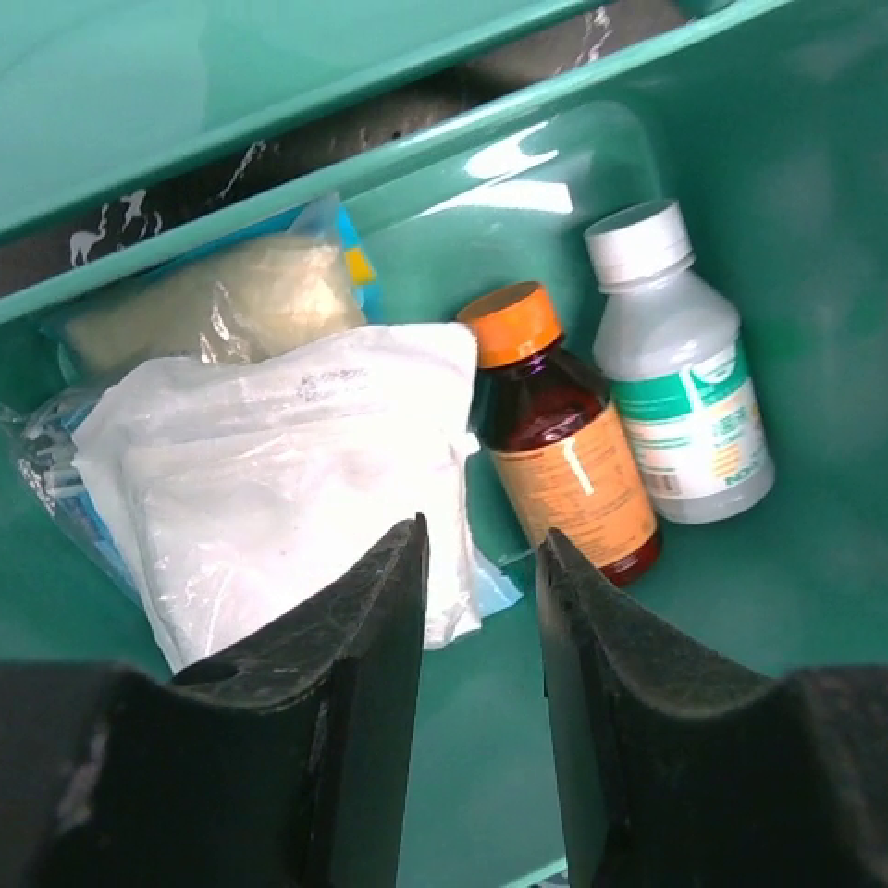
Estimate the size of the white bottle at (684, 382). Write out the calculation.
True span ≈ 10.2 cm
Edge pixels: (617, 213), (737, 514)
Span in pixels = √((737 − 617)² + (514 − 213)²) = 324 px
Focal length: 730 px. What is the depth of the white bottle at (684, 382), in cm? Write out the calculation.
Depth = focal length × true span ÷ span in pixels = 730 × 10.2 ÷ 324 = 23.0 cm
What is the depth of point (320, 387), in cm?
18.2
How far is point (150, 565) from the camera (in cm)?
17.7
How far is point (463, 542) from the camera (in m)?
0.20
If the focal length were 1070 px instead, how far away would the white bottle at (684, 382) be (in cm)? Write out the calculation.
Depth = focal length × true span ÷ span in pixels = 1070 × 10.2 ÷ 324 = 33.7 cm
